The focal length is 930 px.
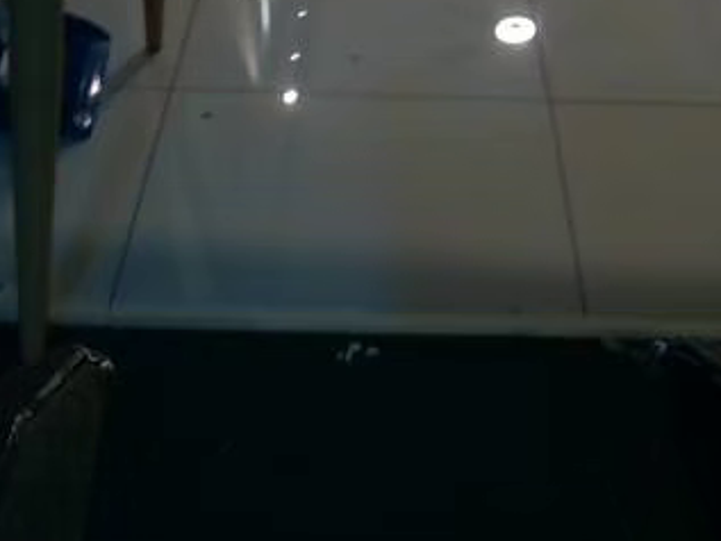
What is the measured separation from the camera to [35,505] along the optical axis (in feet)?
0.274

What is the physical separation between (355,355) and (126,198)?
408mm

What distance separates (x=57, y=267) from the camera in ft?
3.837

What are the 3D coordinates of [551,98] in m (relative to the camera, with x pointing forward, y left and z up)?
(1.377, -0.277, 0.250)

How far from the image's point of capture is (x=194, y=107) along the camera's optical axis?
1.378m

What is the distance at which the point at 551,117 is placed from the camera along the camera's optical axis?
4.426 feet

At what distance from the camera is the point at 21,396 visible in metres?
0.089

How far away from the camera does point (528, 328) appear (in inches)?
42.95

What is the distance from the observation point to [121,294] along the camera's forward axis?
3.734 ft

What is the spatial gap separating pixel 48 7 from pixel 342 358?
0.489 meters

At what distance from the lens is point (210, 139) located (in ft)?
4.360

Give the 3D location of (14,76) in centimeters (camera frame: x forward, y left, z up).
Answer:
(82.8, 31.0, 17.5)

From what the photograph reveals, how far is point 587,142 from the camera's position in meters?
1.313

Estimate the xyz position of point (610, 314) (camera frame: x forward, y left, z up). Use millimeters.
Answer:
(1107, -290, -51)
